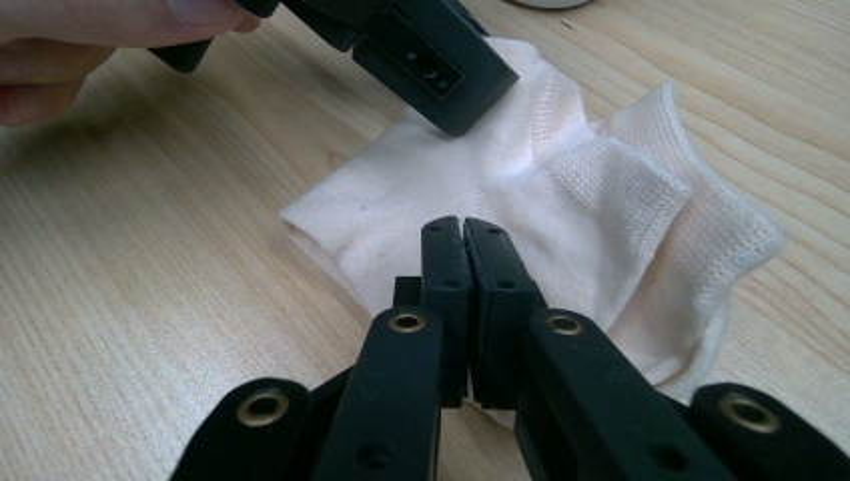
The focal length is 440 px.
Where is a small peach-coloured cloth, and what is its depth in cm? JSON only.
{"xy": [638, 235], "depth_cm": 7.9}
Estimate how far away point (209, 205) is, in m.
0.134
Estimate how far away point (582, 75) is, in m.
0.157
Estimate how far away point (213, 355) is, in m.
0.111
